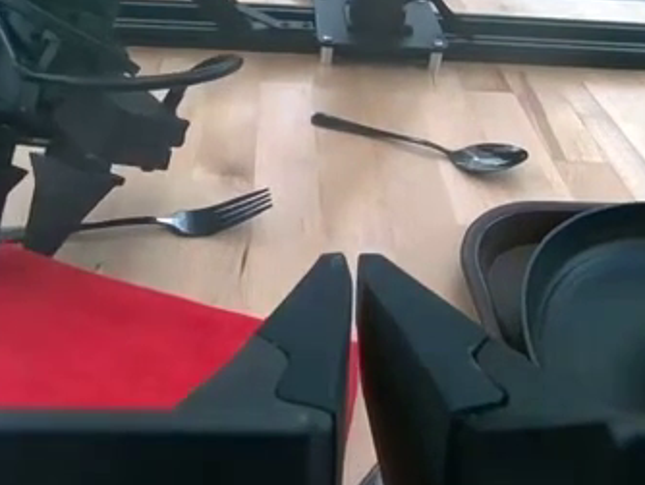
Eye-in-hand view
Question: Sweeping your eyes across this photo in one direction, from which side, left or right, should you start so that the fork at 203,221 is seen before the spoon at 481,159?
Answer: left

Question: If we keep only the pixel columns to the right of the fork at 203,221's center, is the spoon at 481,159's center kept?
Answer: yes

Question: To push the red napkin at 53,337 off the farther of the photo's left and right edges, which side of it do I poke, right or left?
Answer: left

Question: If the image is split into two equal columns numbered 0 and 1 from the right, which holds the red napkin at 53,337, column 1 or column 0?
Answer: column 1

